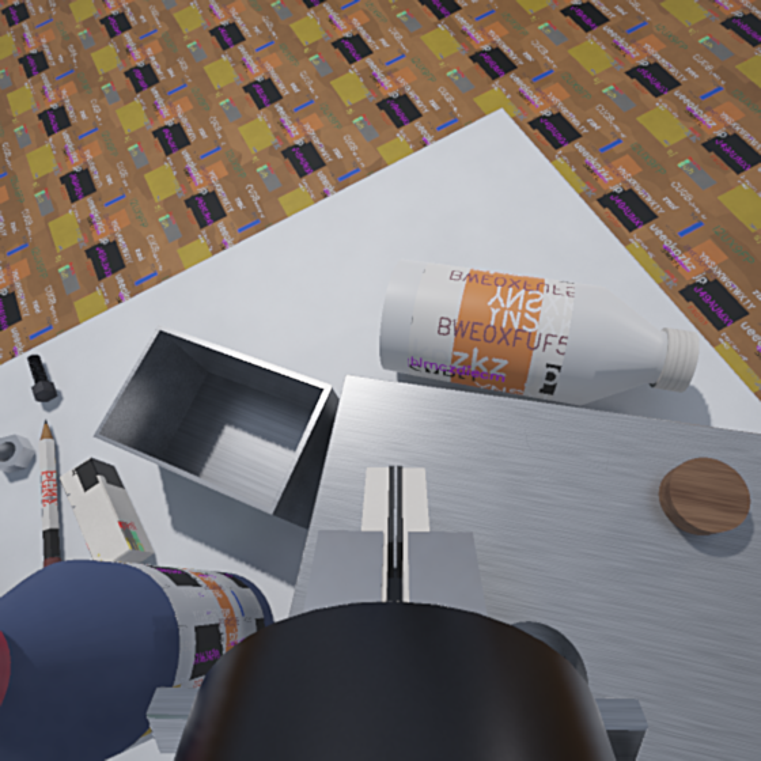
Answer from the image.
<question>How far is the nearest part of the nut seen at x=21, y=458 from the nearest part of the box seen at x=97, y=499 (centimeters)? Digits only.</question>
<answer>4.2</answer>
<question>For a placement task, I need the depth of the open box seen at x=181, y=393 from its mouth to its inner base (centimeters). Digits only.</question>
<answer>5.8</answer>
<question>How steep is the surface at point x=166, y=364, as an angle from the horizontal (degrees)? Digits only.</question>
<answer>90</answer>
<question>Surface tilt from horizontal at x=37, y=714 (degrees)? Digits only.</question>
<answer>62</answer>
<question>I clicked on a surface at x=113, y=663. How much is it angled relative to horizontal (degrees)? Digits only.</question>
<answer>62</answer>
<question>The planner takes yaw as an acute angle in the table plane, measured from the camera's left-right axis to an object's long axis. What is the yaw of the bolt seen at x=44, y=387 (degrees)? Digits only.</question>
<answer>61</answer>
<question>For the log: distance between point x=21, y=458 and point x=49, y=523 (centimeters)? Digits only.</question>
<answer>4.7</answer>
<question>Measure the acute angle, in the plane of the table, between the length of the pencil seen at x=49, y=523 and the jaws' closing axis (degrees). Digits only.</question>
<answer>73</answer>
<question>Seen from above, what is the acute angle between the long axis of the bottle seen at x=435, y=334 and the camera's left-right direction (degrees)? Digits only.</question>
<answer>14</answer>
